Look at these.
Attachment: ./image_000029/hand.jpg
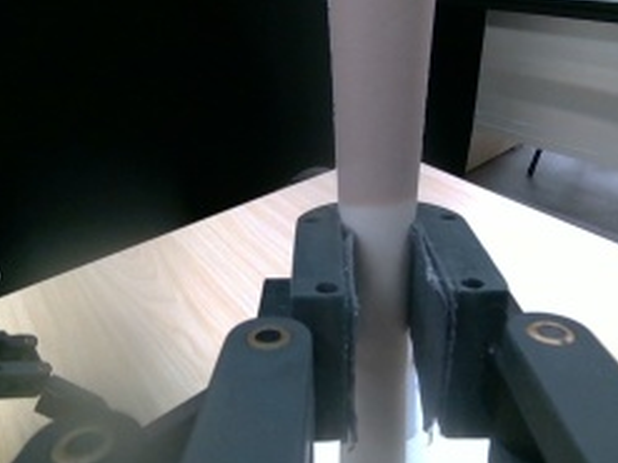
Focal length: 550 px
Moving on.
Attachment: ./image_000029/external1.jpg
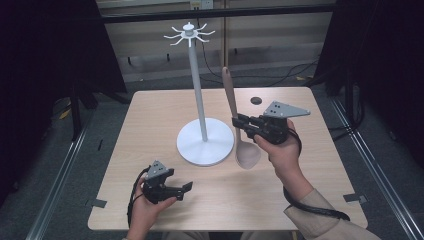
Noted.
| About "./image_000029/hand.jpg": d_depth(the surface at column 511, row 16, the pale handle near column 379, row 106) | 156 cm |
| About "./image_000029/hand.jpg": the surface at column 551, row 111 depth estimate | 166 cm |
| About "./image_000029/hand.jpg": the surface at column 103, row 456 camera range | 6 cm |
